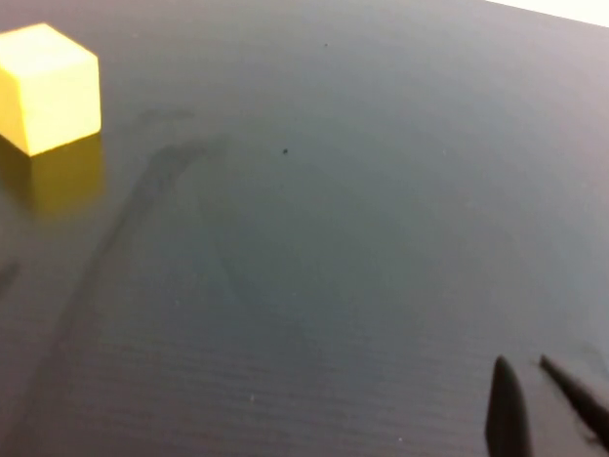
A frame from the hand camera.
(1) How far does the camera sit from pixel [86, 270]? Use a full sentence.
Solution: The distance between the lens and pixel [86, 270] is 170 mm.
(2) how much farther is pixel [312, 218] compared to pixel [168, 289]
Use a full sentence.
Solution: Seen from the camera, pixel [312, 218] lies further off than pixel [168, 289] by about 37 mm.
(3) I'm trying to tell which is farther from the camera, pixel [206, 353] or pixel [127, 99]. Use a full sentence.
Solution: Between pixel [206, 353] and pixel [127, 99], the more distant from the lens is pixel [127, 99].
